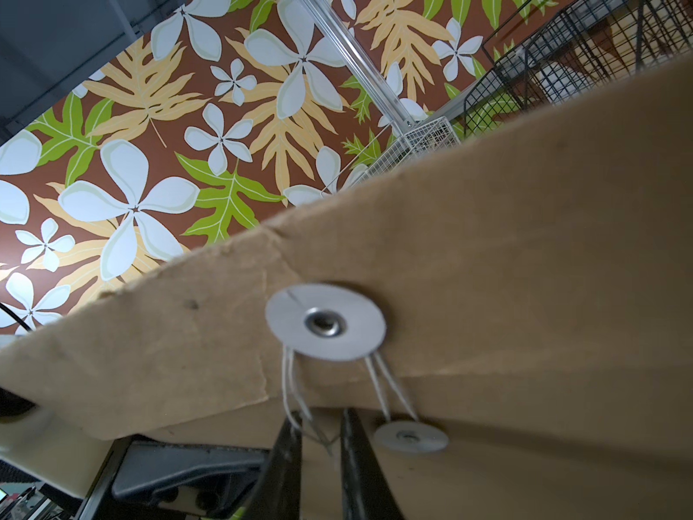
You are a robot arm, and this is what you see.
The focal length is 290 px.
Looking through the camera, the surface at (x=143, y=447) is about 13.2 cm away.
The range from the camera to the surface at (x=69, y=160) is 53.1 cm.
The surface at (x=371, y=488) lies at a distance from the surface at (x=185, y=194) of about 67.3 cm.
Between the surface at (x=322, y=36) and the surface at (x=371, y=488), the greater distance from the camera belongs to the surface at (x=322, y=36).
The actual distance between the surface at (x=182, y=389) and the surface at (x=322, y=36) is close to 82.1 cm.
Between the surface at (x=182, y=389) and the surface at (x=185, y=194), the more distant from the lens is the surface at (x=185, y=194).
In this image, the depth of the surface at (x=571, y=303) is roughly 5.0 cm.
